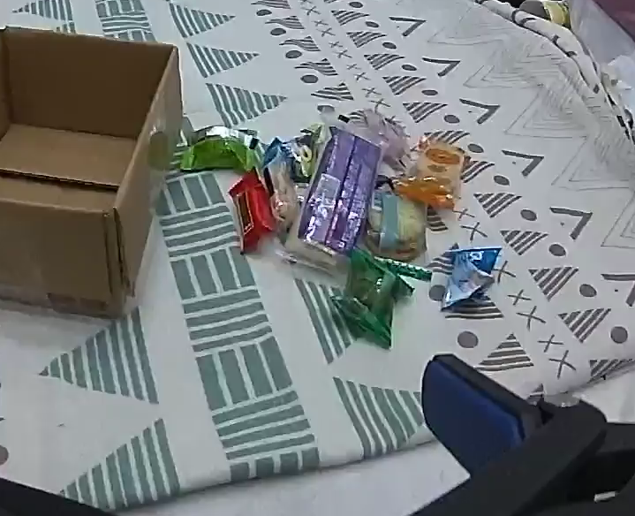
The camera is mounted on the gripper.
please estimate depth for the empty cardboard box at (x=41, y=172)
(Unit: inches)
The depth is 18.7 in.
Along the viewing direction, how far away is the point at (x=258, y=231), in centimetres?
It's 46.5 cm away.
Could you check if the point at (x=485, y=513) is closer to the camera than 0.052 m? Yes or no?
no
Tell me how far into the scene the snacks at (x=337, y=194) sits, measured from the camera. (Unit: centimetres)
Depth: 47.9 cm.
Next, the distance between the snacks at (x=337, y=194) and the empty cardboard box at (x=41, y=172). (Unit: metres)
They're about 0.229 m apart.
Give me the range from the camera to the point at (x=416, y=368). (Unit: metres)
Somewhere near 0.439 m.
